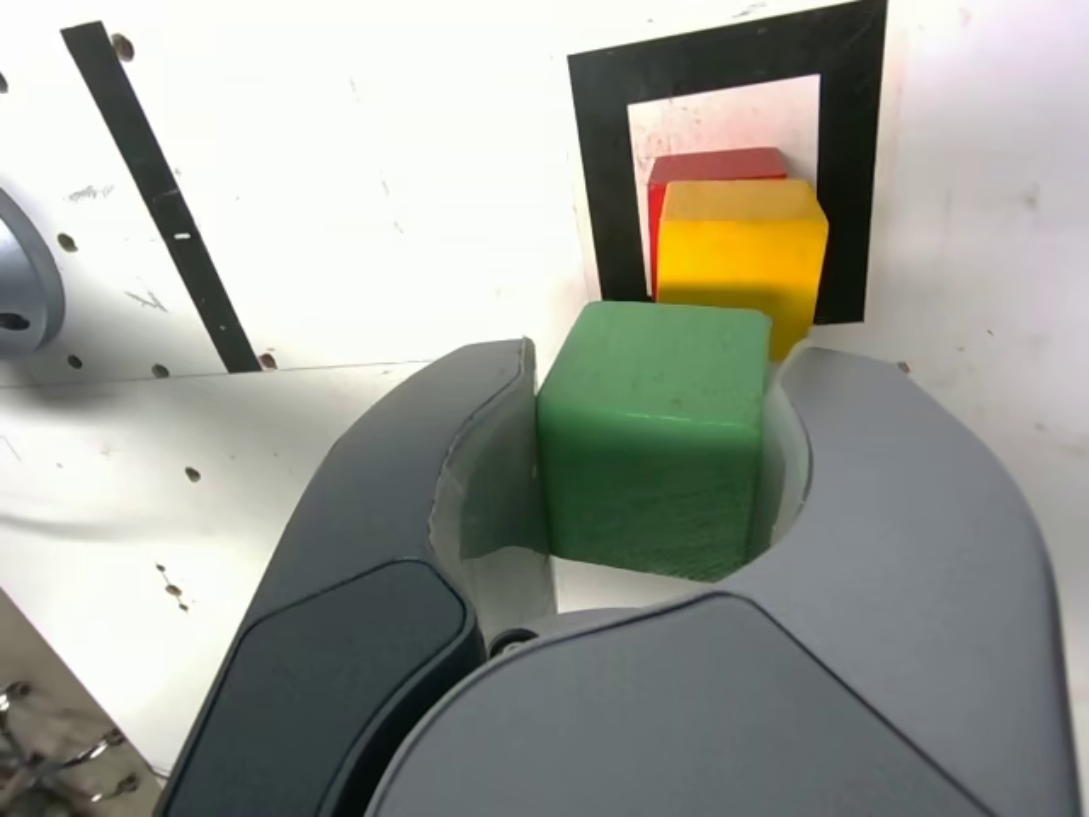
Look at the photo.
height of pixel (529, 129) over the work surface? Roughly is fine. 0.00 m
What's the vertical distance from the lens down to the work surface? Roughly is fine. 0.25 m
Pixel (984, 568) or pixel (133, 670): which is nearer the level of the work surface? pixel (133, 670)
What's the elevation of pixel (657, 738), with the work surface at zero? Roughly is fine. 0.21 m
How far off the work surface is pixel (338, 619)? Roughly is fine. 0.20 m
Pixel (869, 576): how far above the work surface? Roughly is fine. 0.20 m
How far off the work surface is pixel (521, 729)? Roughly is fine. 0.22 m
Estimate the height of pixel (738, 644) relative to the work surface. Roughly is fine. 0.21 m
